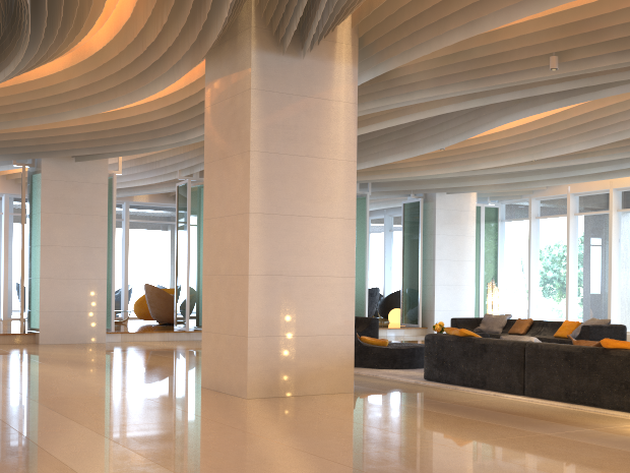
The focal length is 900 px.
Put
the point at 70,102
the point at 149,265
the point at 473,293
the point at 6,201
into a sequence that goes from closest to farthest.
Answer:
the point at 70,102 → the point at 473,293 → the point at 6,201 → the point at 149,265

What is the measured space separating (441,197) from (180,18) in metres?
13.6

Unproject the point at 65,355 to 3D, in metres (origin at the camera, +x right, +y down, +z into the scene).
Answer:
(-3.98, 1.92, 14.82)

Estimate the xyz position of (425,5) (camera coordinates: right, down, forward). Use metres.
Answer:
(1.04, -2.16, 8.54)

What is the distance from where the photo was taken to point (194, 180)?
775 inches

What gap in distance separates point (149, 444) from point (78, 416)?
163 centimetres

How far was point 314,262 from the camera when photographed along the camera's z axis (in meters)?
9.53

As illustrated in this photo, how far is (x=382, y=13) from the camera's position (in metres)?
9.21

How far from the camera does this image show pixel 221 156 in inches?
390

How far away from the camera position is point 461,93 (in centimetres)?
1097

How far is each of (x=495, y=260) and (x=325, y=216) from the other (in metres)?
14.6

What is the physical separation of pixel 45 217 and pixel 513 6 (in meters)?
12.0

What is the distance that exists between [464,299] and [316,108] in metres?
13.6

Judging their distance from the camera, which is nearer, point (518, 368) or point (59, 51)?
point (518, 368)

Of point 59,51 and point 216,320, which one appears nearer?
point 216,320

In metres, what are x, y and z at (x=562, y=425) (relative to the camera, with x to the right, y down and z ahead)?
(2.06, 1.58, 7.30)

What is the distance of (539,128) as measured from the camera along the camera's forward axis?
49.7ft

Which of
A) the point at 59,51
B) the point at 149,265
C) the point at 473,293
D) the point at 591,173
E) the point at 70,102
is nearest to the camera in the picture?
the point at 59,51

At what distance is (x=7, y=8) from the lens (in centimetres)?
987

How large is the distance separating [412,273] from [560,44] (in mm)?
13386

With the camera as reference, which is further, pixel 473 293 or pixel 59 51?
pixel 473 293

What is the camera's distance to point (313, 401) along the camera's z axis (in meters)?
8.93

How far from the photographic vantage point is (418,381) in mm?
10726
